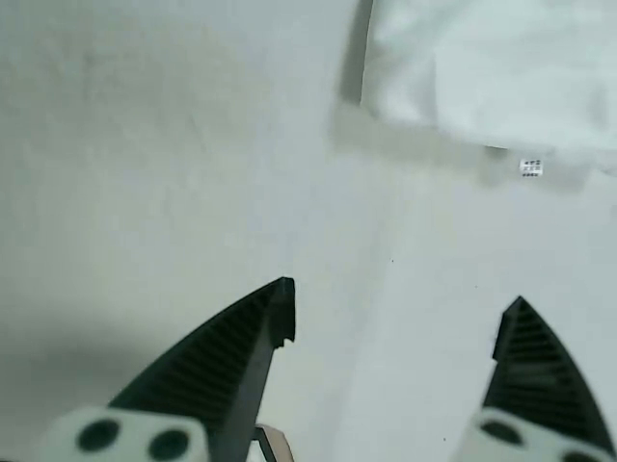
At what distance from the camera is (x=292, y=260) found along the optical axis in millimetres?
259

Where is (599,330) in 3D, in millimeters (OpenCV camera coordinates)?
(181, 64, 281)

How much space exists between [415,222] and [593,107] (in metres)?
0.112

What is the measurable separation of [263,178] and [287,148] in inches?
0.87

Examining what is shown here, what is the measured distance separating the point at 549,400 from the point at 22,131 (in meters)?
0.272

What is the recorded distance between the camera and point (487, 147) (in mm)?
258

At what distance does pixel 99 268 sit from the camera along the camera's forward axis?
0.252m

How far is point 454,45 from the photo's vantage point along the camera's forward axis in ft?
0.712

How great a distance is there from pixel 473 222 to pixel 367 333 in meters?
0.094

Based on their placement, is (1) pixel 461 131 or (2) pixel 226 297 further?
(2) pixel 226 297

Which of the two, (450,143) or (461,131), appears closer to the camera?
(461,131)

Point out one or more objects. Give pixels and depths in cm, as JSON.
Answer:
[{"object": "white shirt", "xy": [481, 67], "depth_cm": 22.0}]

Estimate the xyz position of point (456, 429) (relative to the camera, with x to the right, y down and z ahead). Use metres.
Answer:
(0.090, 0.129, 0.284)

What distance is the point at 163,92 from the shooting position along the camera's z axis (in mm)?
240

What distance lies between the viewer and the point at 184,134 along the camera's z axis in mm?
244

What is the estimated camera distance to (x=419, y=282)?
0.267 metres

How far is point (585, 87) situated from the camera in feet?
0.767
